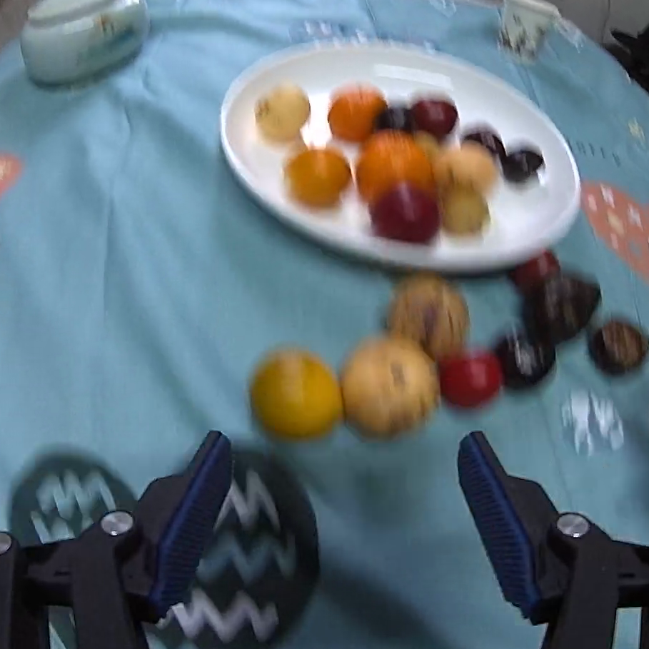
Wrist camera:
Input: If the photo were rotated 360 degrees, which side would the red tomato @ [468, 378] end up on, right or left?
Output: right
Input: From the camera's view, would pushing the yellow fruit @ [298, 401] on its left side make it slide toward the red tomato @ [468, 378]?
Output: yes
